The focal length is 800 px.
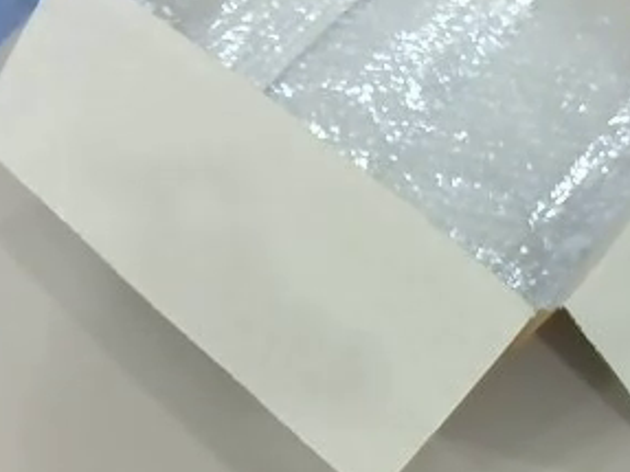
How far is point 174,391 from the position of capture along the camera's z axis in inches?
18.48

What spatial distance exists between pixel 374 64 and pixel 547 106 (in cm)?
11.3

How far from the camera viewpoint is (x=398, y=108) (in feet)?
1.627

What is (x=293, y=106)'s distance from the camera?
1.644 feet

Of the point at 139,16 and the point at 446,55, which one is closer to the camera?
the point at 139,16

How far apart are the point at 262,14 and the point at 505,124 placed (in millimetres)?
177

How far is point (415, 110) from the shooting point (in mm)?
494

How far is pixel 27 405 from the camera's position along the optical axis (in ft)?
1.565

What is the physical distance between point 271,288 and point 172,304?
6.0cm

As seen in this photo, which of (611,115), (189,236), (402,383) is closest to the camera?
(402,383)

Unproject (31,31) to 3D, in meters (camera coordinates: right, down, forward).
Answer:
(-0.173, -0.129, 0.463)

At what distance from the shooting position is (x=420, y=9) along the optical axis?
1.699 feet

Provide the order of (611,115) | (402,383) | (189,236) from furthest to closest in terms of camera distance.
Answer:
(611,115), (189,236), (402,383)

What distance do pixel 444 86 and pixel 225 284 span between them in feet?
0.638

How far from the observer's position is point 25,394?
1.572ft

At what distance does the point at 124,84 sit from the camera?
0.437 metres

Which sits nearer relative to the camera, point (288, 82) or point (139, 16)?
point (139, 16)

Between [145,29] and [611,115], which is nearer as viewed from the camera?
[145,29]

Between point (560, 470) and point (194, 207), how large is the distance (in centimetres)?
25.6

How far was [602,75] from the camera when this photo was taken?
19.31 inches

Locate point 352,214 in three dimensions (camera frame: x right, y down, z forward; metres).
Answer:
(0.018, -0.011, 0.391)

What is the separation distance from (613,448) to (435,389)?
0.138 metres

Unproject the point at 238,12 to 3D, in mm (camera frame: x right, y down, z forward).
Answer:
(-52, -153, 528)
